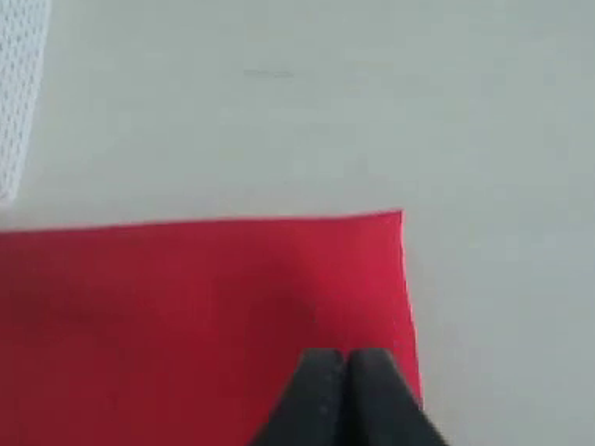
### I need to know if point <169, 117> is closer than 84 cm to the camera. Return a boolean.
true

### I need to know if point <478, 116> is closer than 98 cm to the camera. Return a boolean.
true

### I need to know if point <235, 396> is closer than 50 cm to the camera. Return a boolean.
true

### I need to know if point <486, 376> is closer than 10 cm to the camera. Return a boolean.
false

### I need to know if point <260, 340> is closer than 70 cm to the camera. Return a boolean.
true

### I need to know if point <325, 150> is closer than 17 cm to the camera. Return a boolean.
false

